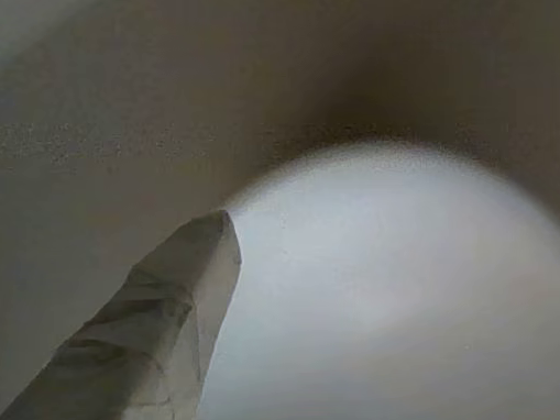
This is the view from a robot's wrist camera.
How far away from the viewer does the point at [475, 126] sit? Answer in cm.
22.3
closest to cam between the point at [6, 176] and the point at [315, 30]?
point at [315, 30]
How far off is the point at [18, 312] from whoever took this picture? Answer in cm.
29.7
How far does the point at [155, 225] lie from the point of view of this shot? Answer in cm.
27.6
